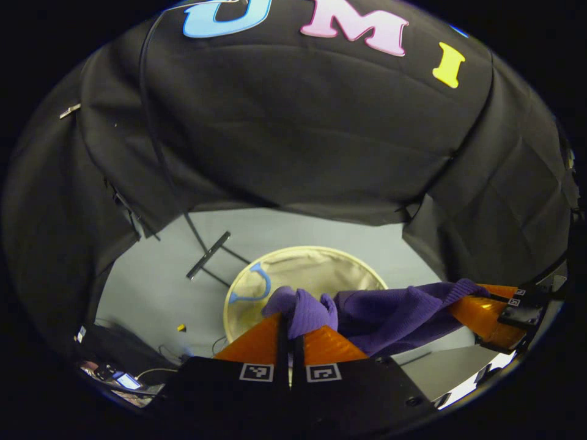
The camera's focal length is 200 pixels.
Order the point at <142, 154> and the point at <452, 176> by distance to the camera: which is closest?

the point at <142, 154>

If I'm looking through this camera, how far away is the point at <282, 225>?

106.0 cm

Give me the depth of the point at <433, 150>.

66.6 cm

